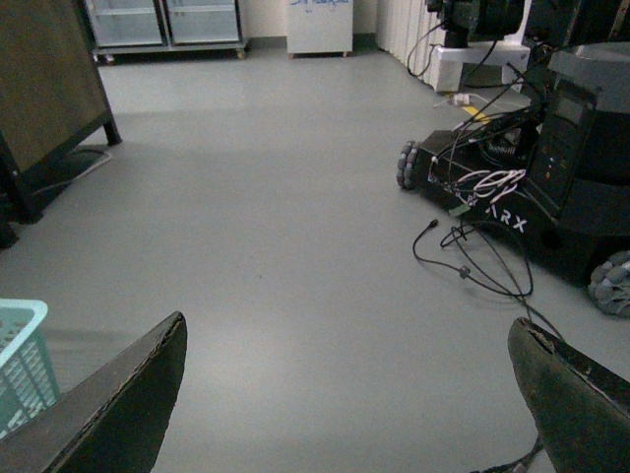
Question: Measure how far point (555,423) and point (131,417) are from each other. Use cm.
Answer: That's roughly 8.7 centimeters.

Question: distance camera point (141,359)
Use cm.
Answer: Looks like 7.9 centimeters.

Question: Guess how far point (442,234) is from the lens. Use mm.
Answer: 1070 millimeters or so.

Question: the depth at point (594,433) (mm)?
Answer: Roughly 74 millimeters from the viewpoint.

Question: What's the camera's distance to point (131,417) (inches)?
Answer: It's roughly 2.9 inches from the lens.

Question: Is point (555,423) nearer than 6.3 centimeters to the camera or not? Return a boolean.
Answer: False

